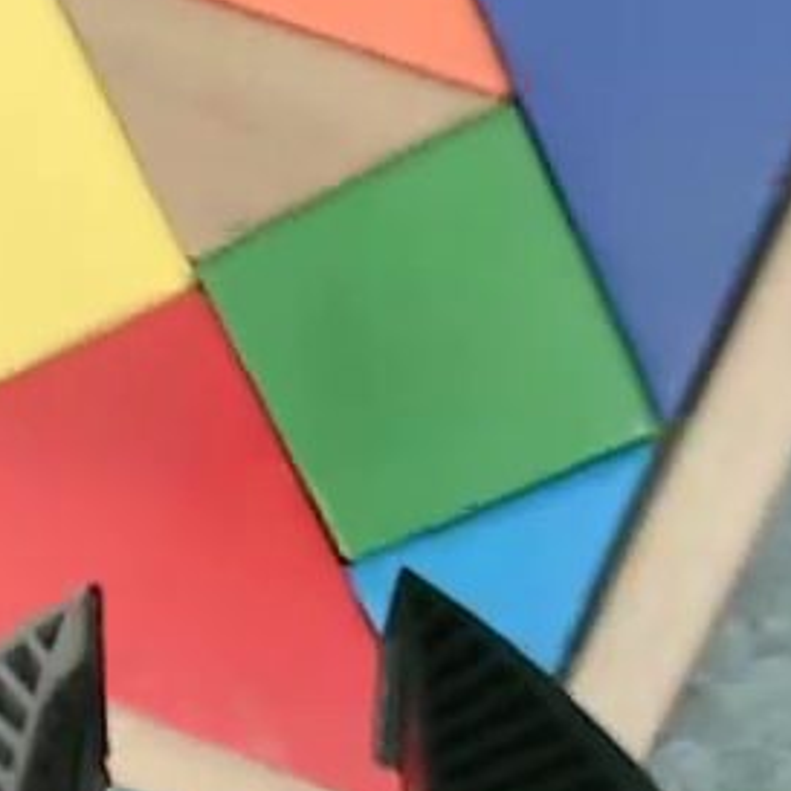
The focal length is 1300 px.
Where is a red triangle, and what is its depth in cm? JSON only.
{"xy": [102, 520], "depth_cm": 15.4}
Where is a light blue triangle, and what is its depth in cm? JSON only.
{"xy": [522, 551], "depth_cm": 14.6}
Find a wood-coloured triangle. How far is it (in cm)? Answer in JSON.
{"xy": [247, 99], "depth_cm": 13.7}
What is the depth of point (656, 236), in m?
0.134
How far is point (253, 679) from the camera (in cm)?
15.4
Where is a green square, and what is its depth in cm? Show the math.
Position in the image: (438, 323)
Edge pixels: (353, 181), (500, 499)
Size in pixels = sqrt((500 - 353)**2 + (499 - 181)**2) = 350 px
Actual size ~ 3.8 cm
Distance from the camera = focal length * actual size / size in pixels = 1300 * 3.8 / 350 = 14.1 cm
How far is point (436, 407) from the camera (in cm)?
14.3
